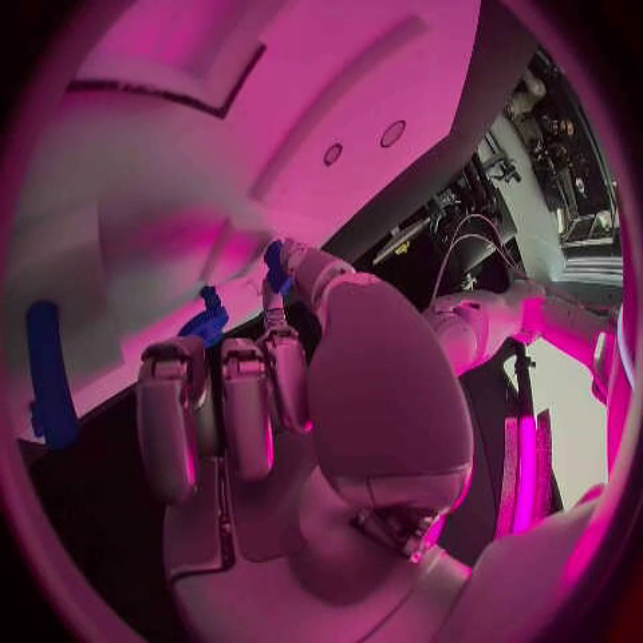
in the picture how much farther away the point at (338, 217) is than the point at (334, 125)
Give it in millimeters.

111

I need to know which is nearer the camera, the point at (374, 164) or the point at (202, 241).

point at (202, 241)

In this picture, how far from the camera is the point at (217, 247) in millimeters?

99

